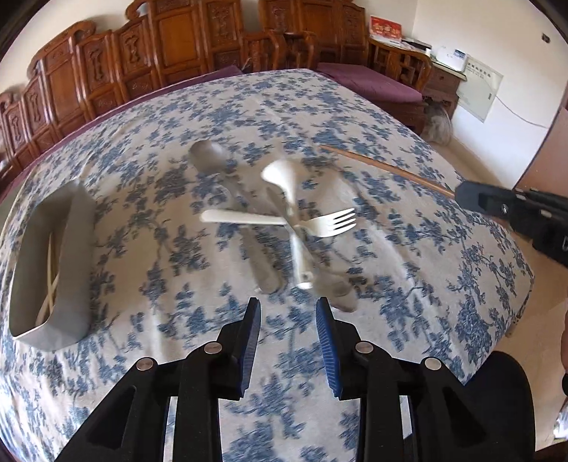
(1) Find out if the white plastic fork at (327, 225) is farther than 94 mm from the camera
(Y/N)
Solution: Y.
(2) Find out if the white plastic spoon at (289, 202) is farther than 400 mm from the camera
(Y/N)
Solution: N.
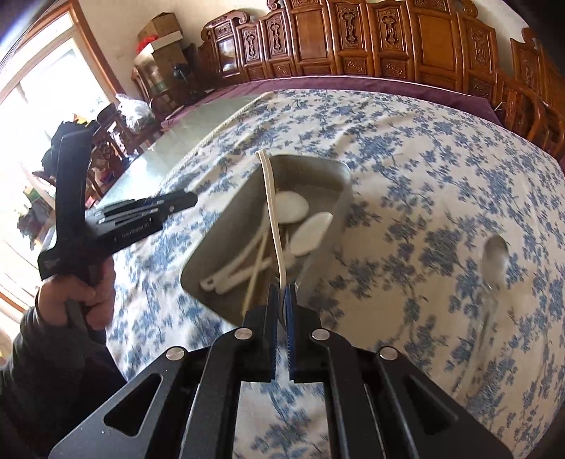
(3) Find out if the tray at (219, 258) is farther than 100 mm from the camera
(Y/N)
Solution: Y.
(4) Find out if point (359, 65) is farther than 2000 mm from the camera
(Y/N)
Solution: N.
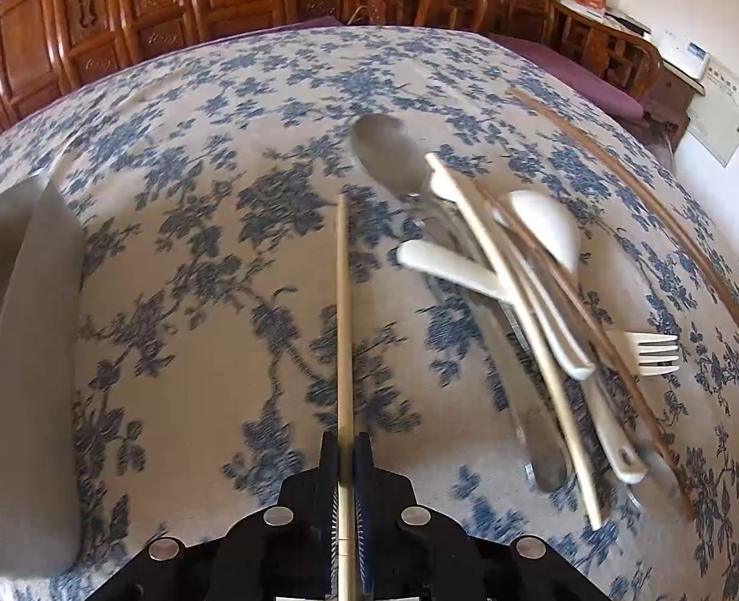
(5) Find out if point (212, 146) is farther than 200 mm from the camera
(Y/N)
Solution: Y.
(6) Find out if the metal spoon at (382, 151) is farther than 94 mm from the camera
(Y/N)
Solution: Y.
